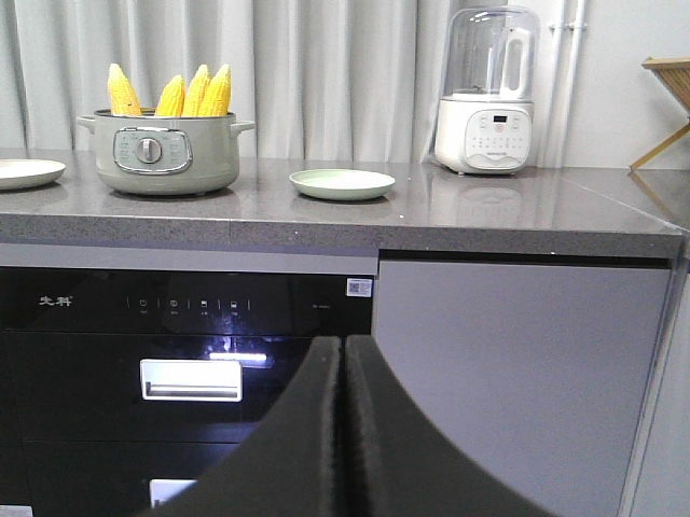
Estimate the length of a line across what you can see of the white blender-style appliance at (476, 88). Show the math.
Physical span: about 21.5 cm
Edge pixels: (444, 86), (531, 92)
Apparent span = sqrt((531 - 444)^2 + (92 - 86)^2) = 87 px
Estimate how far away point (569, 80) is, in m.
1.340
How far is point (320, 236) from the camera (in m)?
0.805
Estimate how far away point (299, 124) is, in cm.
137.3
